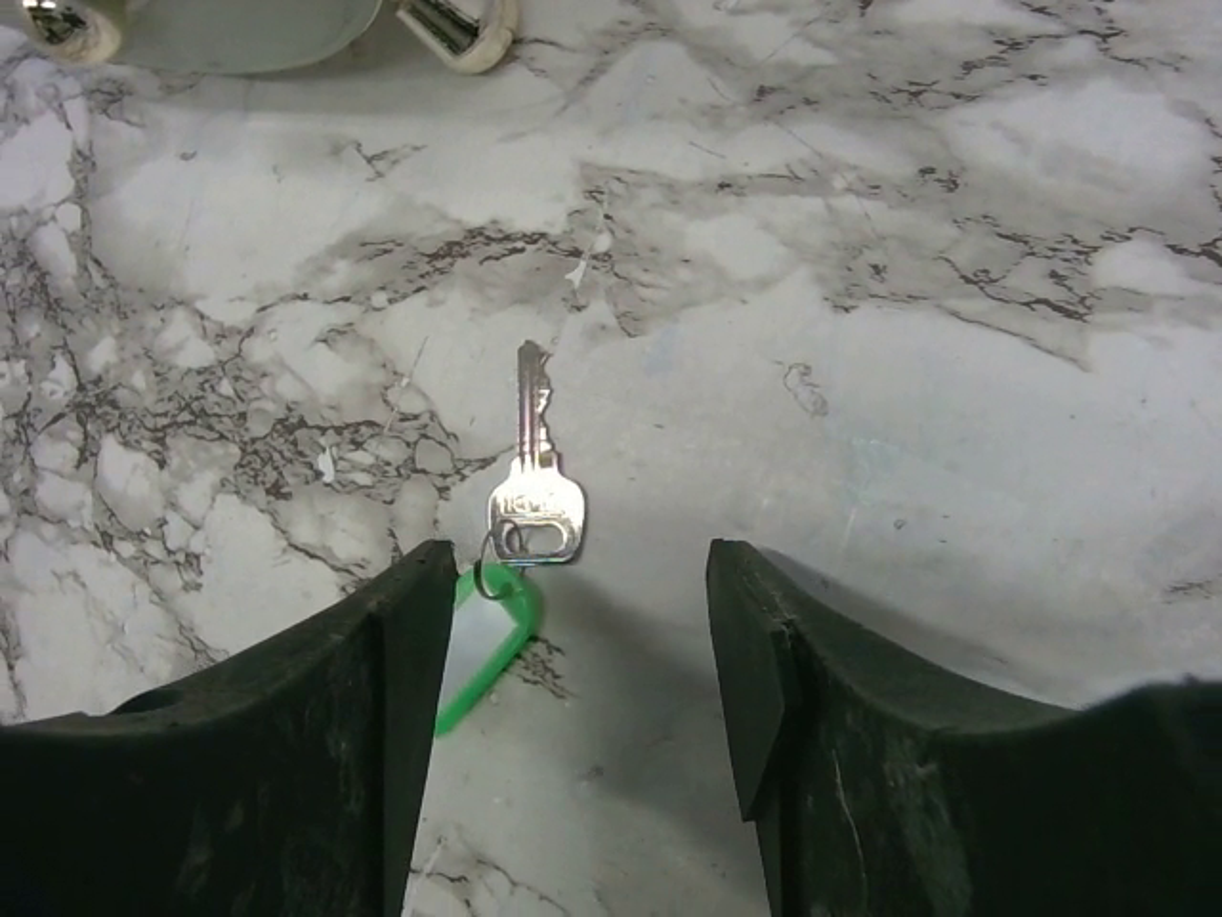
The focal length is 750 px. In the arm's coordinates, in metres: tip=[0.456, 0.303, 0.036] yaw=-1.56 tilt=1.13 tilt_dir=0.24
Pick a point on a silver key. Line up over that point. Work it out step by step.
Silver key: at (537, 511)
Where the gripper would land: (614, 559)
Offset right in the picture ≈ -0.020 m
Offset up in the picture ≈ 0.012 m
Picture right, in the arm's axes = (cos(yaw), sin(yaw)) = (cos(-1.56), sin(-1.56)) = (0.011, -1.000)
Picture up, in the arm's axes = (-sin(yaw), cos(yaw)) = (1.000, 0.011)
Move = offset right × picture right + offset up × picture up = -0.020 × (0.011, -1.000) + 0.012 × (1.000, 0.011) = (0.012, 0.020) m
Goal = tip + move = (0.456, 0.303) + (0.012, 0.020) = (0.468, 0.323) m
Length of the move = √(0.012² + 0.020²) = 0.023 m
Lined up to begin with (within 0.02 m)? 0.023 ≥ 0.02, so no
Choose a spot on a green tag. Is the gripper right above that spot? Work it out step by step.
Green tag: at (493, 629)
Where the gripper would land: (614, 559)
Offset right in the picture ≈ -0.031 m
Offset up in the picture ≈ -0.015 m
Picture right, in the arm's axes = (cos(yaw), sin(yaw)) = (cos(-1.56), sin(-1.56)) = (0.011, -1.000)
Picture up, in the arm's axes = (-sin(yaw), cos(yaw)) = (1.000, 0.011)
Move = offset right × picture right + offset up × picture up = -0.031 × (0.011, -1.000) + (-0.015) × (1.000, 0.011) = (-0.015, 0.031) m
Goal = tip + move = (0.456, 0.303) + (-0.015, 0.031) = (0.441, 0.334) m
Length of the move = √((-0.015)² + 0.031²) = 0.034 m
Lined up (within 0.02 m)? 0.034 ≥ 0.02, so no
